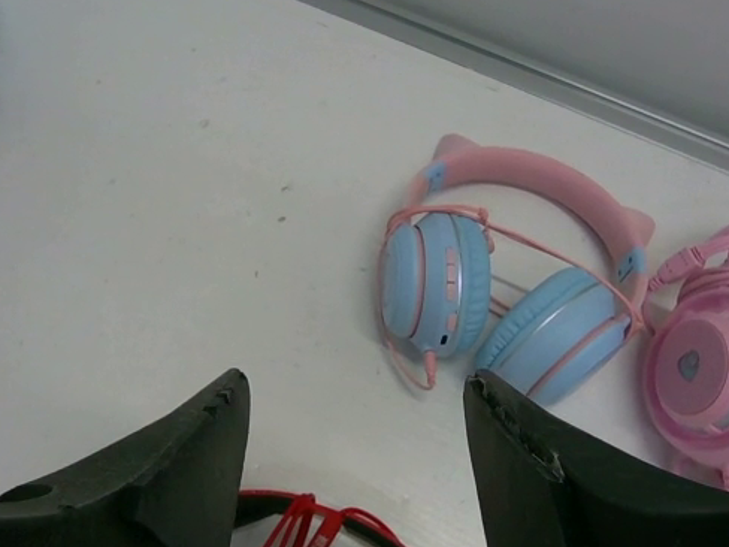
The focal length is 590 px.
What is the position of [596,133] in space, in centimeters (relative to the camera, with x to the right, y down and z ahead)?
(18.9, -11.3, 48.0)

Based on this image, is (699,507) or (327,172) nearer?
(699,507)

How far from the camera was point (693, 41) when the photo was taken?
0.474 m

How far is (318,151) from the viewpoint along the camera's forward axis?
454 mm

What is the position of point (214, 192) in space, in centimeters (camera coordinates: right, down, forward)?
(-11.0, -5.9, 43.2)

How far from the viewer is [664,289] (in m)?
0.384

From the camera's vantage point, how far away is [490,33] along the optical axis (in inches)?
21.74

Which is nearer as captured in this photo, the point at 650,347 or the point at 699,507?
the point at 699,507

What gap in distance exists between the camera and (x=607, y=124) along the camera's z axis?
1.597ft

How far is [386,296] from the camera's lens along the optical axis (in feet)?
1.151

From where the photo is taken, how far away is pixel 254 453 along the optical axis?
1.132 ft

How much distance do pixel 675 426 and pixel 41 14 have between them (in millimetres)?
581

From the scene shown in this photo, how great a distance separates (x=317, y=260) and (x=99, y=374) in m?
0.158

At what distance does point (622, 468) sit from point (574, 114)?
1.508 ft

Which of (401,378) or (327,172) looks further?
(327,172)

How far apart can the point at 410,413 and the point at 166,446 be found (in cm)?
28.1

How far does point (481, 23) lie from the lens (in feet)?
1.803

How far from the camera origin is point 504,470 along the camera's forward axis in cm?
10.9

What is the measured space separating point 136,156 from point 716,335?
40.2 cm

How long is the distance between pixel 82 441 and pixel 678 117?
535 mm

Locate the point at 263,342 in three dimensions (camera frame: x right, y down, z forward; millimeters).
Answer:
(-65, 45, 379)

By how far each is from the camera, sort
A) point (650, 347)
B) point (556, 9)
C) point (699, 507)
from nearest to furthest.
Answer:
point (699, 507)
point (650, 347)
point (556, 9)

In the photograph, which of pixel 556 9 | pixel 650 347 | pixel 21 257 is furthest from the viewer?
pixel 556 9
